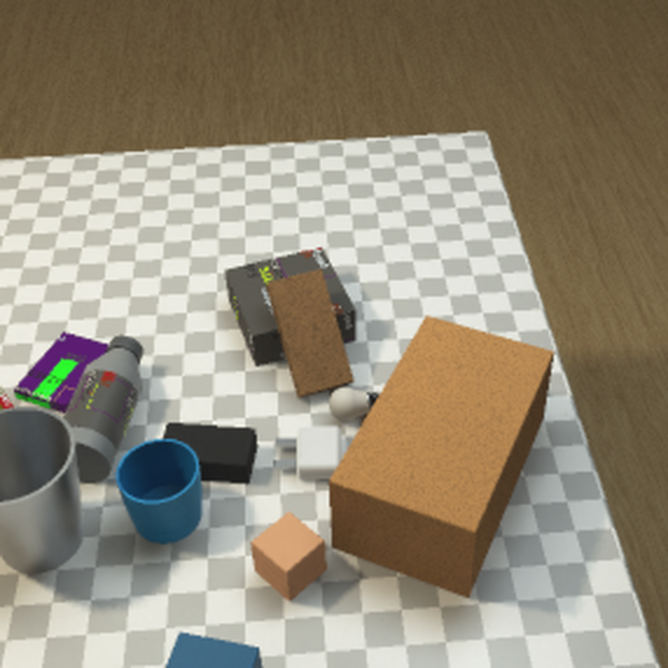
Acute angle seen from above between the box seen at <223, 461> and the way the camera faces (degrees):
81 deg
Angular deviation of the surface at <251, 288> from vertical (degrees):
90 deg
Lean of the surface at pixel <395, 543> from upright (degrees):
0 deg
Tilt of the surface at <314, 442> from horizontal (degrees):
0 deg
